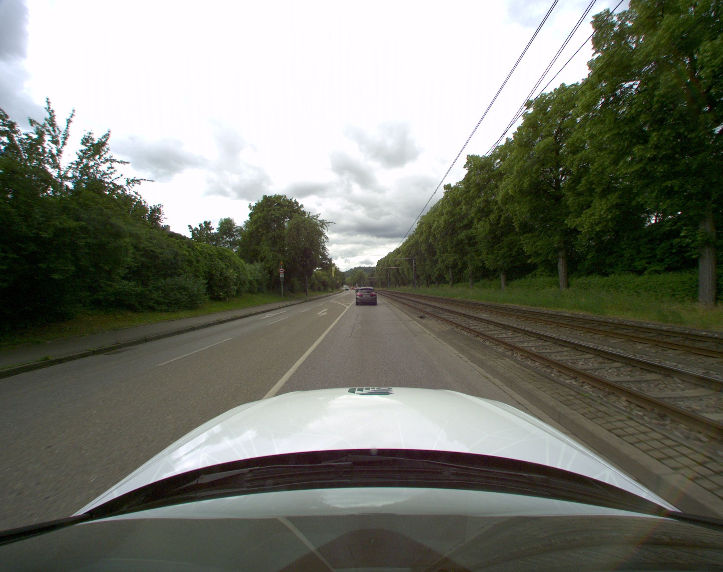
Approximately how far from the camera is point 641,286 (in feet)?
44.1

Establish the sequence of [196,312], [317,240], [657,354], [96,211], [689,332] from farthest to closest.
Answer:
[317,240] → [196,312] → [96,211] → [689,332] → [657,354]

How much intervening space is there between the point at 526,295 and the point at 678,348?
40.6 feet

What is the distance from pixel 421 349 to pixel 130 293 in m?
14.6

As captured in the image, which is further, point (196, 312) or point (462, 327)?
point (196, 312)

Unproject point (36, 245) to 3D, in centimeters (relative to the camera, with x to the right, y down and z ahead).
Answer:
(-890, -104, 729)

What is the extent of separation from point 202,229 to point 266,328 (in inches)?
1657

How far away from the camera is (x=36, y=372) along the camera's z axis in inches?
225

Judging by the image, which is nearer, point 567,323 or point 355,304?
point 567,323

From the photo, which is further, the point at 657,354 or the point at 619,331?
the point at 619,331

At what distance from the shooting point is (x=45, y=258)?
25.9 feet

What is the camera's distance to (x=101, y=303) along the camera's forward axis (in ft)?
42.5

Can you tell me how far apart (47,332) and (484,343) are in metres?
14.2

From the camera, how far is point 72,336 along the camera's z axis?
29.7ft

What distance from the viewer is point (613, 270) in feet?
53.1

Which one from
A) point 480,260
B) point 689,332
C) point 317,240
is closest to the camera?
point 689,332

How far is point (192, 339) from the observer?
8.97 meters

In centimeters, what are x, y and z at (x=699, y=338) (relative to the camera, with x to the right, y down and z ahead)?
(853, 136, 694)

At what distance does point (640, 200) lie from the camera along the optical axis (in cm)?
1168

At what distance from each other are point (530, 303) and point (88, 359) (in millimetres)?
19174

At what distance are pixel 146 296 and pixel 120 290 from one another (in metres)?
1.77

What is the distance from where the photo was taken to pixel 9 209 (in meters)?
6.66

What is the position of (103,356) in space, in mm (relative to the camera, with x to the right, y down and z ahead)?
(-6774, 1841, 6972)
